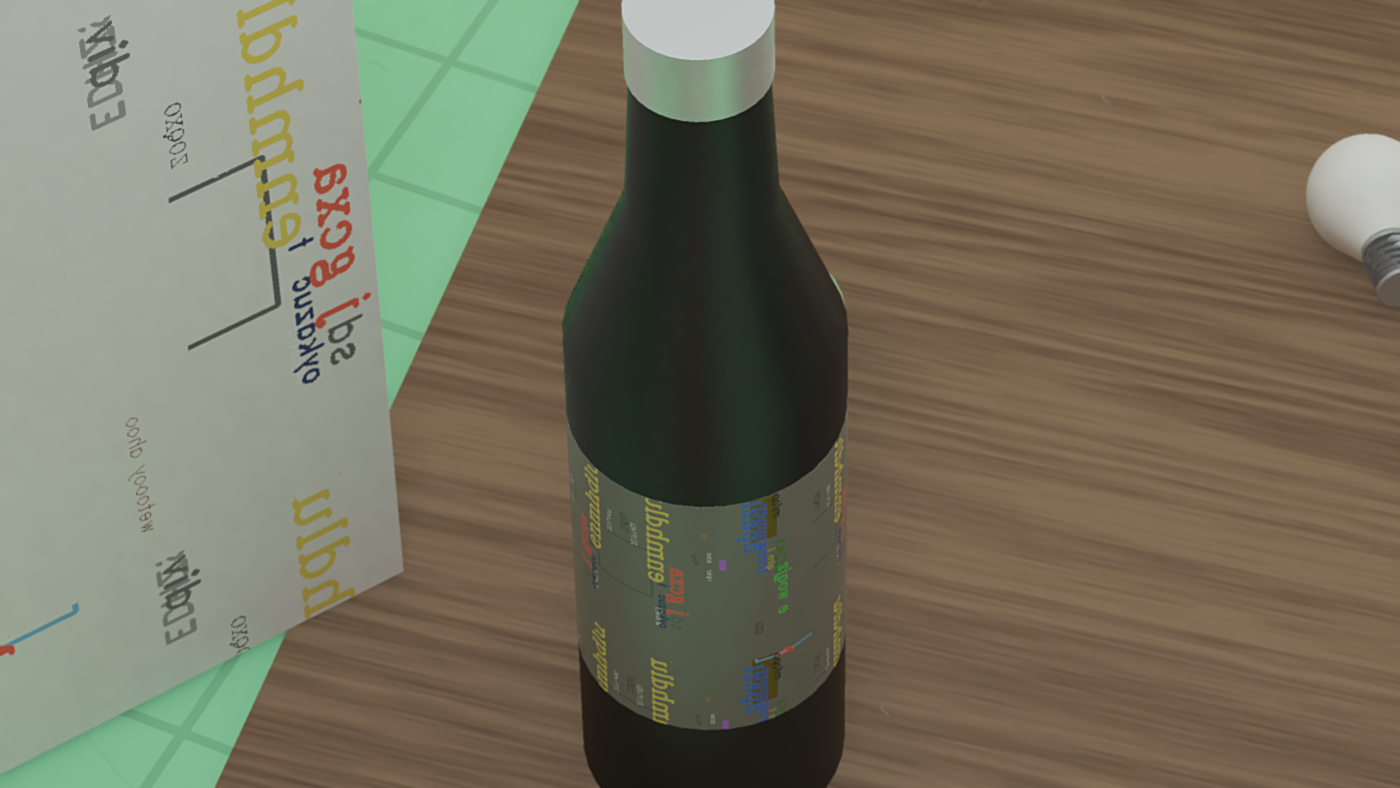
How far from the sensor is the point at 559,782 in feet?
3.897

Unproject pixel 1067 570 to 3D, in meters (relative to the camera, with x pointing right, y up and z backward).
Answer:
(0.086, -0.041, -1.227)

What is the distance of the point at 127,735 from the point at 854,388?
0.650ft

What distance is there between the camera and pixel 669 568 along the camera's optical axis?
110.7cm

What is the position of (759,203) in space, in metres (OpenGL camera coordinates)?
(0.012, 0.038, -1.051)

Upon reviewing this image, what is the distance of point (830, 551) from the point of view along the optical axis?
1125mm

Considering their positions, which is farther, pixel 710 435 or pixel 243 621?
pixel 243 621

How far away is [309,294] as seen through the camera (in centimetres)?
114.4

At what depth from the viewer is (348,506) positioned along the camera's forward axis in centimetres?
120.1

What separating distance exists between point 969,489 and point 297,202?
0.671 ft

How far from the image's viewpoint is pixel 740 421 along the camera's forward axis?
107.3 cm

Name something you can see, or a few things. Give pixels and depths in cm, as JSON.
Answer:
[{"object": "bottle", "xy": [707, 432], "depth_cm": 107.3}]

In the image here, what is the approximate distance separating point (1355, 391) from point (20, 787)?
0.334 metres

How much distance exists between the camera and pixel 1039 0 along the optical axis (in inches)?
53.37

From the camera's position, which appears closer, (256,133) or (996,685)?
(256,133)

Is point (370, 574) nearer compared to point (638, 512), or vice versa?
point (638, 512)

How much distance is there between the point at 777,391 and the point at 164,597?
0.598ft

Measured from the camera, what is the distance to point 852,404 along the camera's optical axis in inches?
49.73
